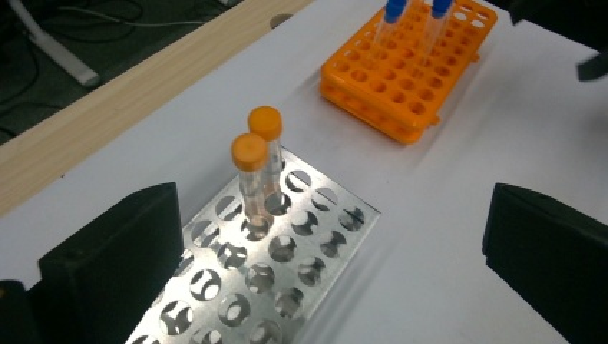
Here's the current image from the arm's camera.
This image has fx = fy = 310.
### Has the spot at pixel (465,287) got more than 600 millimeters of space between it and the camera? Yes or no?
no

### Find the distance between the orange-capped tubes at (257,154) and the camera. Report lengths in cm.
17.8 centimeters, roughly.

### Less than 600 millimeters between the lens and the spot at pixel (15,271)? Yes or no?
yes

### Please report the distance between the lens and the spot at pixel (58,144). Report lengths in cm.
About 33.8 centimeters.

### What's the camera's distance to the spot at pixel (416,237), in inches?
I'd say 11.5 inches.

